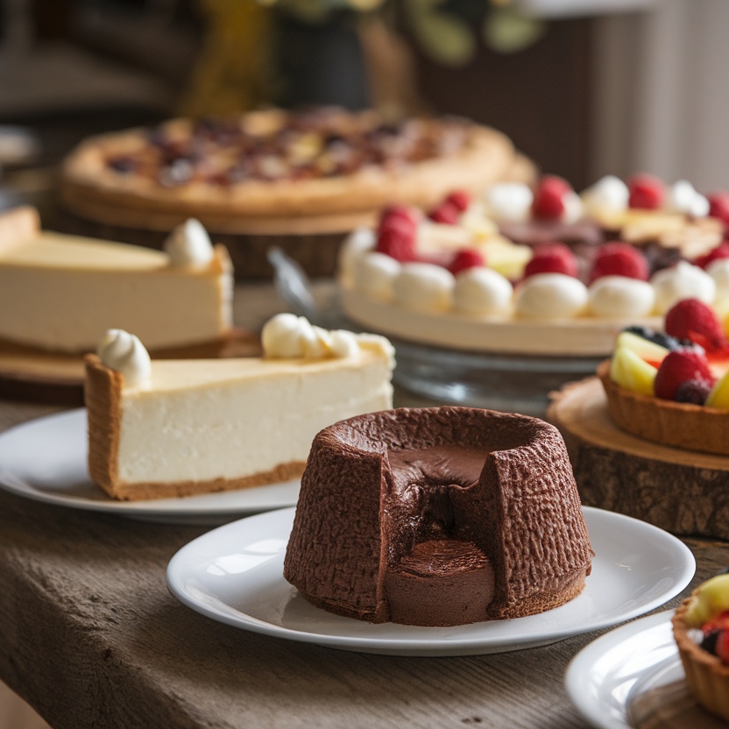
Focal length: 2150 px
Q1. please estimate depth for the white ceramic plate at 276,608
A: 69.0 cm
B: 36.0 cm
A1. A

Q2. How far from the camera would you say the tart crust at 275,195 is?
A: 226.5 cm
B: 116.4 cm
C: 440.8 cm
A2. B

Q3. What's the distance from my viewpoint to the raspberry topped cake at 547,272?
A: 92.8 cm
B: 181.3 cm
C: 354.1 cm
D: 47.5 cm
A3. A

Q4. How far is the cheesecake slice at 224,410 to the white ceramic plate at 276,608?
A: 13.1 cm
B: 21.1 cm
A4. A

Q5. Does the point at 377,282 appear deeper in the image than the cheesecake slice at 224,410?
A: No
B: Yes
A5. B

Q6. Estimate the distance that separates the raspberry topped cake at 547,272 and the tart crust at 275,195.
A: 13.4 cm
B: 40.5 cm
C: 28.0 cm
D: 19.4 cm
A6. C

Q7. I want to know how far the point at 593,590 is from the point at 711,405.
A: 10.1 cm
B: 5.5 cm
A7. A

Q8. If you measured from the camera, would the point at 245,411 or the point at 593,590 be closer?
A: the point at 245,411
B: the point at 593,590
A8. B

